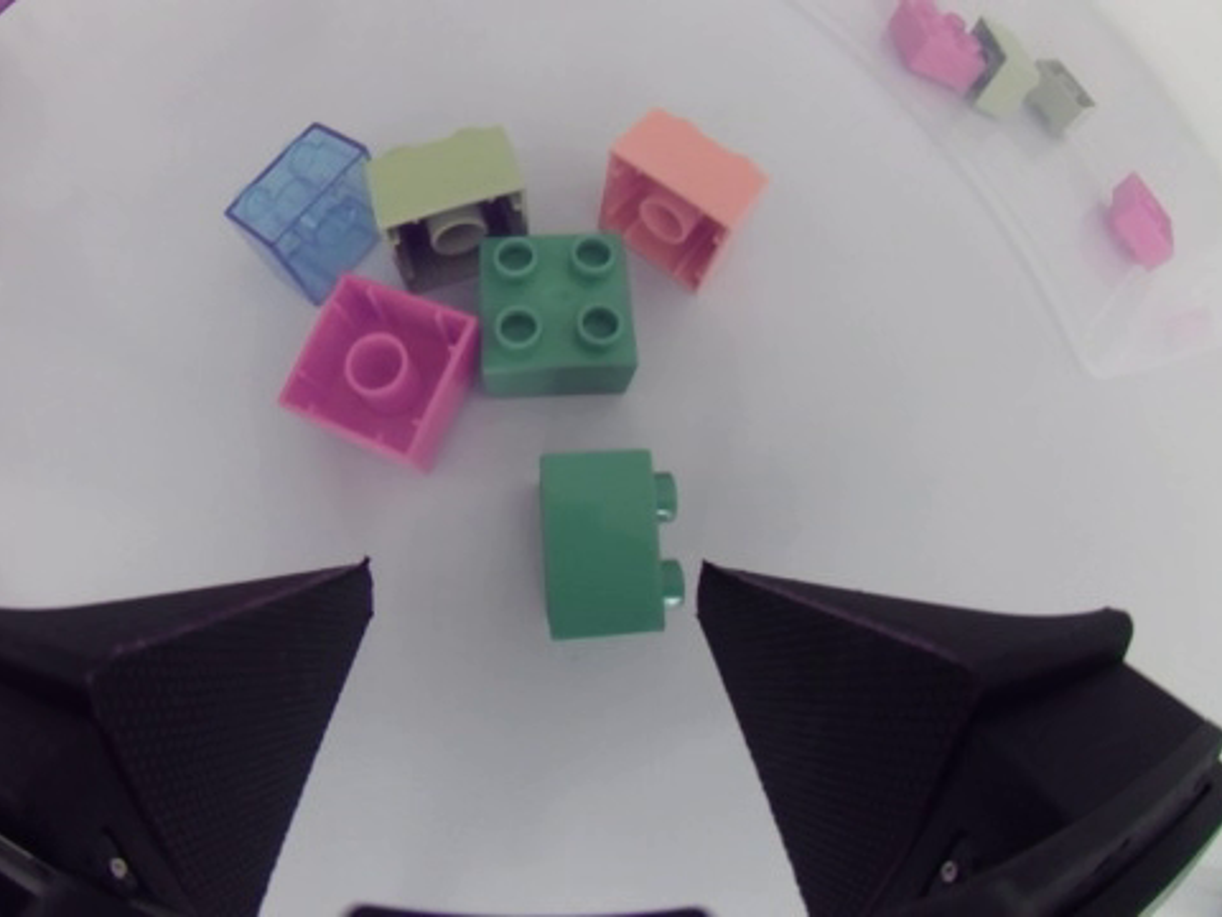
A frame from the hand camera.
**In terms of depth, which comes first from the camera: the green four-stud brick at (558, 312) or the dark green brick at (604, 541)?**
the dark green brick

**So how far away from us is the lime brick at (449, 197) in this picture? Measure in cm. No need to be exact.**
11 centimeters

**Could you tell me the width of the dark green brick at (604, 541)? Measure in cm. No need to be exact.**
2 centimeters

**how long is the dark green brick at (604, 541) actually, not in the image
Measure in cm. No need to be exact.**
3 centimeters

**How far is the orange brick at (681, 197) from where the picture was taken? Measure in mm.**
111 millimeters

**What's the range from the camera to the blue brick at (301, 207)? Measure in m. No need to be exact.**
0.11 meters

